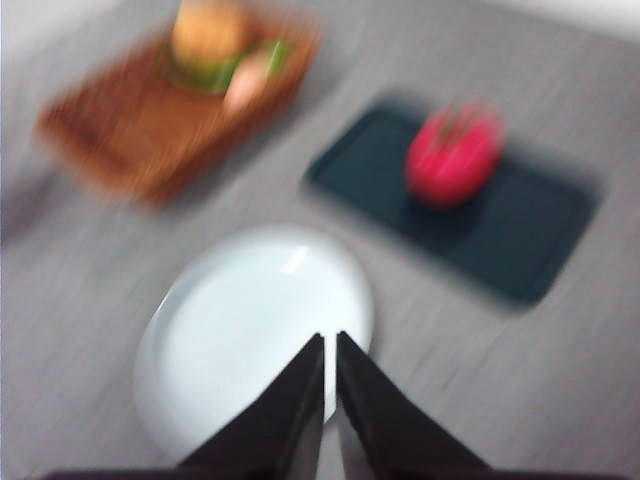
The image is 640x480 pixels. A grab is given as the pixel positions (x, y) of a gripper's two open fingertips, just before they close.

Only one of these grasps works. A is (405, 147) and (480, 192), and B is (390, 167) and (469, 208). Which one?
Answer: A

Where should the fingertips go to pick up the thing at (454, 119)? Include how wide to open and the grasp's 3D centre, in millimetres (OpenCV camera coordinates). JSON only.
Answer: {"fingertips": [[404, 154], [501, 166]], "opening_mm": 90, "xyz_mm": [118, -75, 433]}

